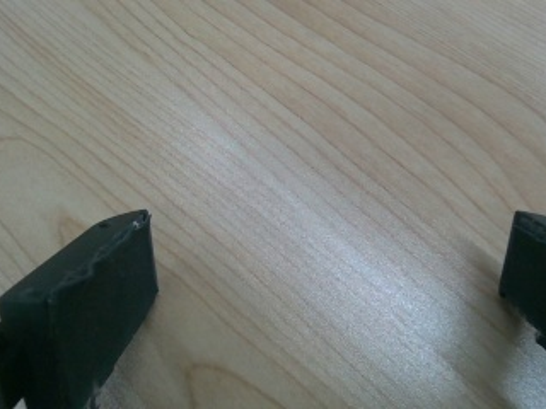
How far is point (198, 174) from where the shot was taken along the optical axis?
4.54 inches

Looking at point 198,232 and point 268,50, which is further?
point 268,50

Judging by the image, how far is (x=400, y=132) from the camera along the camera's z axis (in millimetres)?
118

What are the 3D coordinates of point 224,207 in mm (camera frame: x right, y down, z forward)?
(-14, 1, 110)

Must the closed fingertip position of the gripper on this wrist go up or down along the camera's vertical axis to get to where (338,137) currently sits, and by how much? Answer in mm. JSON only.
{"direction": "up", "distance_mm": 28}

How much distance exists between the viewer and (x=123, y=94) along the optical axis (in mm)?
132

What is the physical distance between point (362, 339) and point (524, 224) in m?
0.046

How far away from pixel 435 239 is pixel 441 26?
9.0cm

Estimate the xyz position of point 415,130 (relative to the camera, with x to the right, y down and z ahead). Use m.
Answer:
(0.047, -0.024, 0.118)

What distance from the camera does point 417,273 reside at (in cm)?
9.8

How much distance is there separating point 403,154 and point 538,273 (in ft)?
0.178

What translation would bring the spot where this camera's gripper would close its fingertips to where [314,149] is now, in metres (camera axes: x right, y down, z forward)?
(-0.002, -0.024, 0.006)

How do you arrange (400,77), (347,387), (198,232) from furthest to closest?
(400,77)
(198,232)
(347,387)

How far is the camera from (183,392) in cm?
8.9

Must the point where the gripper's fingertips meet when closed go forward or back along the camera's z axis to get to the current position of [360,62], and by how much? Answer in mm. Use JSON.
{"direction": "forward", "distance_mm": 22}

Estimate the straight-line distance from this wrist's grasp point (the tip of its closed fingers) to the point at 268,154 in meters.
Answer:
0.028

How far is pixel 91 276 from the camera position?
6.4 cm

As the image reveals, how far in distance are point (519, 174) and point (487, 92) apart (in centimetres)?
3.3

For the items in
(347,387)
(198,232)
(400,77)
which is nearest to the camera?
(347,387)

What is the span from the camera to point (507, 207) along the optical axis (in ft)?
0.343

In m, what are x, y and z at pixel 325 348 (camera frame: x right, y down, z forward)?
(0.013, 0.036, 0.091)

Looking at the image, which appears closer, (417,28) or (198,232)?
(198,232)

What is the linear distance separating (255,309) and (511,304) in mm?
66

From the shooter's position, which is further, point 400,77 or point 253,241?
point 400,77

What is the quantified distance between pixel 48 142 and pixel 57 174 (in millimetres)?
14

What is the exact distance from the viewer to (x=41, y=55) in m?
0.143

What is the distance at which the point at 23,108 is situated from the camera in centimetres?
13.2
